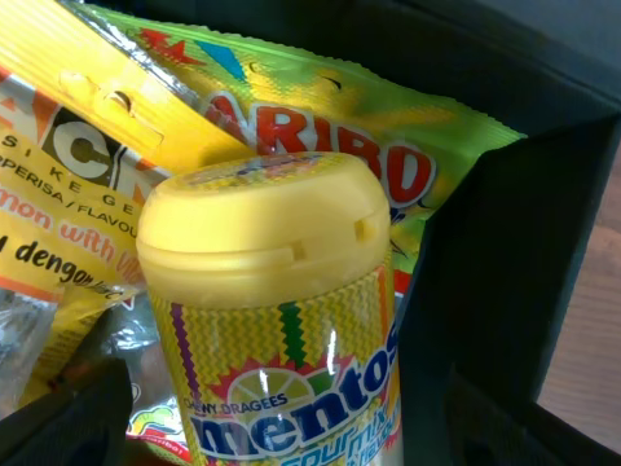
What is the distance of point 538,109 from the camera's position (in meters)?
0.124

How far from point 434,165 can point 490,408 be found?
3.72 inches

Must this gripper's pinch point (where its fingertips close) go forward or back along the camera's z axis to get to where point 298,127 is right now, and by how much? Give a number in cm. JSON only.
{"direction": "forward", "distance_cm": 3.8}

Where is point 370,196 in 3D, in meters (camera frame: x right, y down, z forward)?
(0.012, -0.007, 0.087)

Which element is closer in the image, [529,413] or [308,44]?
[529,413]

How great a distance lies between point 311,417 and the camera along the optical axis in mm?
84

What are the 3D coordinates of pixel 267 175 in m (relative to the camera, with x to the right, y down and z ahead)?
(-0.009, -0.012, 0.088)

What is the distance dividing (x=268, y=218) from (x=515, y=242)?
0.292 feet

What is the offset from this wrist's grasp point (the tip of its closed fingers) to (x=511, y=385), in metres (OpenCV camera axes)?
(0.060, 0.006, 0.019)

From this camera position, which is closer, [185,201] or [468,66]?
[185,201]

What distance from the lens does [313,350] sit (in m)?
0.081

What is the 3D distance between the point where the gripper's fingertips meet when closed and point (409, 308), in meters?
0.096

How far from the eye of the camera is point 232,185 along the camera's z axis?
82 mm

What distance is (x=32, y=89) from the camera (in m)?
0.100

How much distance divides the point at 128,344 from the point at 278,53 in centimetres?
10.5

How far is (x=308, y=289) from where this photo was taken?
0.256ft

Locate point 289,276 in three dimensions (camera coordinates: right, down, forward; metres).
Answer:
(-0.004, 0.008, 0.076)

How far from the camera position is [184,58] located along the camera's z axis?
0.118 m

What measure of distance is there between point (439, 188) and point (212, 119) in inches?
3.36

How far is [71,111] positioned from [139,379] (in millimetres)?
85

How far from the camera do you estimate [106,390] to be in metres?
0.085

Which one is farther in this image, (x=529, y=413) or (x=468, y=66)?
(x=468, y=66)

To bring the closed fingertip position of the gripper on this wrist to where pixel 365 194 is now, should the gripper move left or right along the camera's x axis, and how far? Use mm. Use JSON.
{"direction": "right", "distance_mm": 18}

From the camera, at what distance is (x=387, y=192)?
0.475 ft

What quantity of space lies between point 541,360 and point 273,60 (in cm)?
11.0
